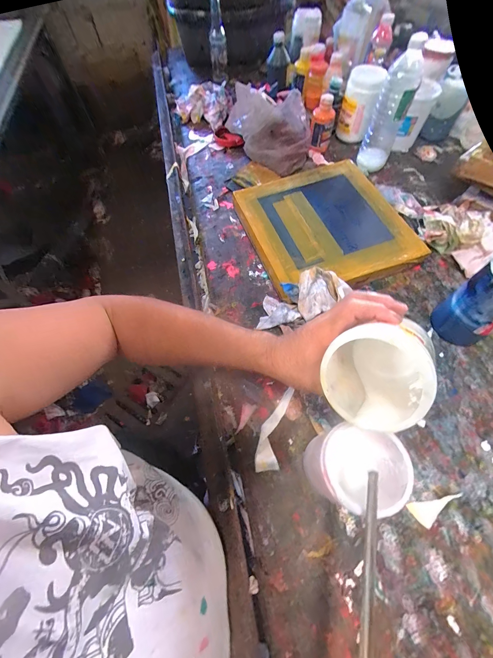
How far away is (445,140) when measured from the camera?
87.4 centimetres

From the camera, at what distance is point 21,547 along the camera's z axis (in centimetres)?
17.5

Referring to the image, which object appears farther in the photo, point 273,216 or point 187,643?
point 273,216

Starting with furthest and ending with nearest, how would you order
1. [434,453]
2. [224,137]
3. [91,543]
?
1. [224,137]
2. [434,453]
3. [91,543]

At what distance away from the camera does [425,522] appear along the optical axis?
0.392 meters

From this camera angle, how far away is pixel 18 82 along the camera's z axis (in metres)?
1.197

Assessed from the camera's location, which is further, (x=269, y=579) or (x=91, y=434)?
(x=269, y=579)

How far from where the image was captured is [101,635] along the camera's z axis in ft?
0.665

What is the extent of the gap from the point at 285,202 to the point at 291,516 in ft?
2.063

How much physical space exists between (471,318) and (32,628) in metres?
0.625

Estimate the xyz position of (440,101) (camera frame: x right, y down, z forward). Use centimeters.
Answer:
(55.4, -64.8, 77.8)

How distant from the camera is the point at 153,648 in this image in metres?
0.222

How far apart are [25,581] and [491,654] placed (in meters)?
0.528

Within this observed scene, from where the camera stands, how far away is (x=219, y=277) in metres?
0.619

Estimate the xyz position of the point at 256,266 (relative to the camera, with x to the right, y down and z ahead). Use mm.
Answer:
(23, -142, 622)

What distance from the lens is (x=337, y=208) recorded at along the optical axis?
642 mm

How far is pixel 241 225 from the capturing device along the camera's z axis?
686 millimetres

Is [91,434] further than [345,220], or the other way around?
[345,220]

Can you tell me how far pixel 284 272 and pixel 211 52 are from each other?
3.349 ft

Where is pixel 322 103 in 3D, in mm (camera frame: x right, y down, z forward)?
(208, -619, 749)

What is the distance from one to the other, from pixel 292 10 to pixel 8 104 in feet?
4.531

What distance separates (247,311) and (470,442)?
0.443 metres

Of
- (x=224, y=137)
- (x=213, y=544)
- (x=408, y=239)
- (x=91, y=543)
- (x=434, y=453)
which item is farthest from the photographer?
(x=224, y=137)
